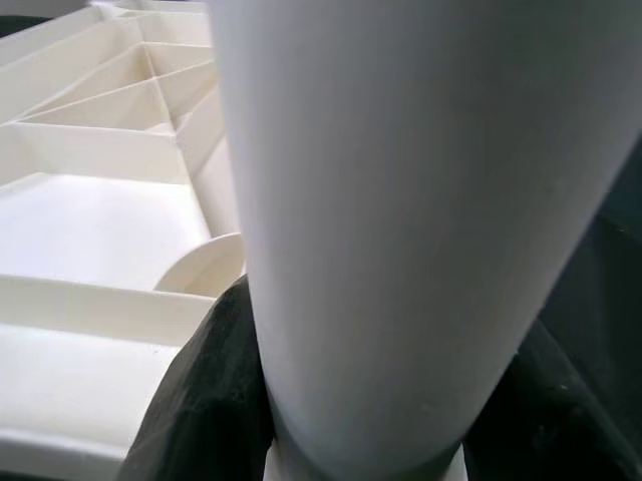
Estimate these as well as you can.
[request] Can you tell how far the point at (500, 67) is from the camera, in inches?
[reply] 1.5 in
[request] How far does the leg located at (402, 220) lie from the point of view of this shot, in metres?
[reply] 0.049 m
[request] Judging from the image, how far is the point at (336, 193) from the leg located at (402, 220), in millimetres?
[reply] 9 mm
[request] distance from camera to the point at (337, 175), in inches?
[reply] 1.9 in
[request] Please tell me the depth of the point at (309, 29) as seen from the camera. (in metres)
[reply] 0.042 m
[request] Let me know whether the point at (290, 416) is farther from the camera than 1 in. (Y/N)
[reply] Y
